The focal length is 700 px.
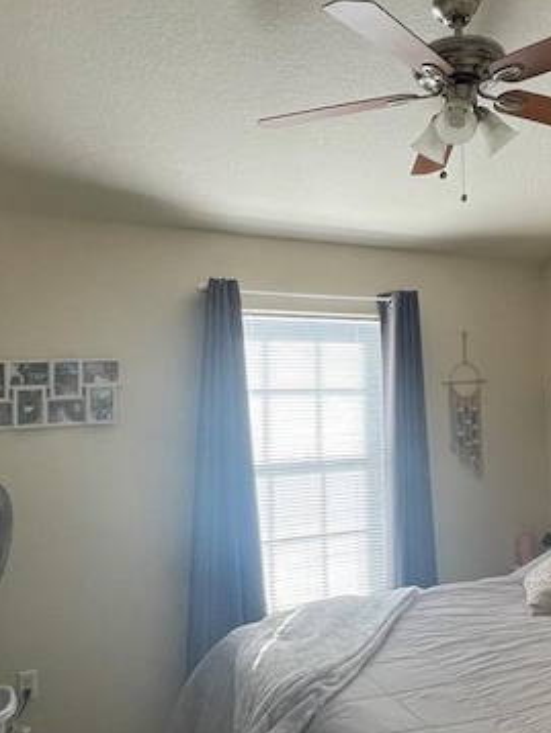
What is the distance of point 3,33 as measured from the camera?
2.10 m

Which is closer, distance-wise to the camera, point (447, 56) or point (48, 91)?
point (447, 56)

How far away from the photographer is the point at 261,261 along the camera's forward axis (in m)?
3.53

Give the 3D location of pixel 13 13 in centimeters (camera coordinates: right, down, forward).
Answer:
(-69, -97, 202)

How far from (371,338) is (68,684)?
2.12 metres

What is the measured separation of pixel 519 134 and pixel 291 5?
1192 mm

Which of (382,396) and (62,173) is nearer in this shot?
(62,173)

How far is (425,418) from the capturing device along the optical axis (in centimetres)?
367

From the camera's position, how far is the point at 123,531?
10.6 feet

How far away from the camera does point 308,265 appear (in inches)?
142

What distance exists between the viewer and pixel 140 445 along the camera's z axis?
3.29 m

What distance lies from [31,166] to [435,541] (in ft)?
8.61

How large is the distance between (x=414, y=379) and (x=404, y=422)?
235 mm

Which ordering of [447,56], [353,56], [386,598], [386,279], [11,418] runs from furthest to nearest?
[386,279] > [11,418] > [386,598] > [353,56] > [447,56]

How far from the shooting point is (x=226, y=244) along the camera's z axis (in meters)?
3.47

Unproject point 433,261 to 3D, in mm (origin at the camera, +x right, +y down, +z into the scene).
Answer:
(926, -607, 3856)

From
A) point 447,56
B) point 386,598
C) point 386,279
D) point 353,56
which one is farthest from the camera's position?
point 386,279

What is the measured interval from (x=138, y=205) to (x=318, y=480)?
1611 mm

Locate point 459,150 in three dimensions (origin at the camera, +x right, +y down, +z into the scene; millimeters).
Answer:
(781, -900, 2772)

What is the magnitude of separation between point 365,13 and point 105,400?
2195mm

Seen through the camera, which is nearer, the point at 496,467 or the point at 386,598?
the point at 386,598

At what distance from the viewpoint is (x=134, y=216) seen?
3.25 meters

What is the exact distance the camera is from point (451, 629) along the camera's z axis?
7.87 feet
